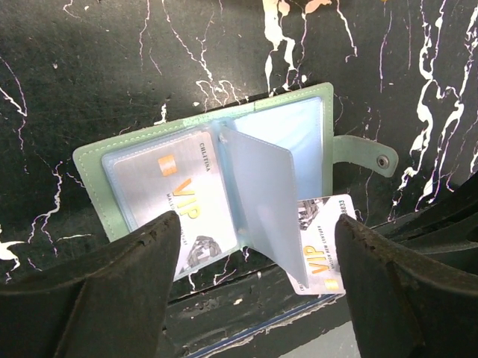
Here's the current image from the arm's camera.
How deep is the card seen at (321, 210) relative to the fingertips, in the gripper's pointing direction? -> 2.0 cm
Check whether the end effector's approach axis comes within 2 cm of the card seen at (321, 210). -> No
